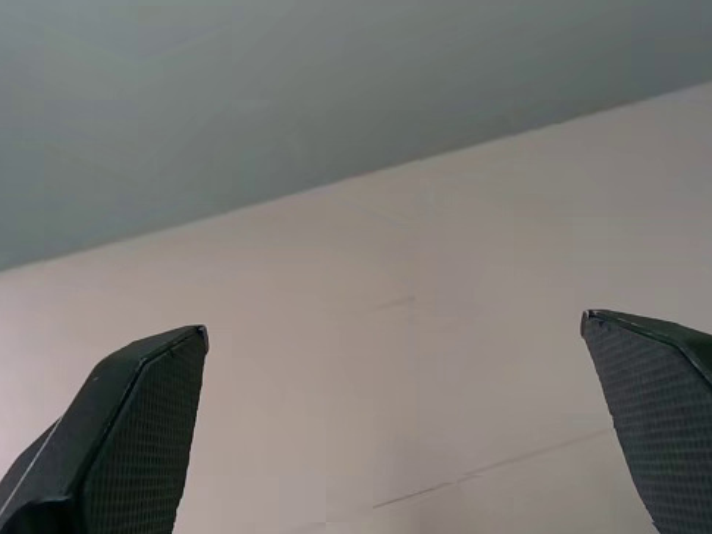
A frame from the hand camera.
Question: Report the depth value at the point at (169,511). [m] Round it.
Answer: 0.08 meters

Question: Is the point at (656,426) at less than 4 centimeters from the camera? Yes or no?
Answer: No

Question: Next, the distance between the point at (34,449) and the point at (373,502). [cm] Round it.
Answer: 20 centimeters

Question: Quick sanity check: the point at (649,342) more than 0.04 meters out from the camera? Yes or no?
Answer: Yes

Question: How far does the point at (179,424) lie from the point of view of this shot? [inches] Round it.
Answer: 3 inches

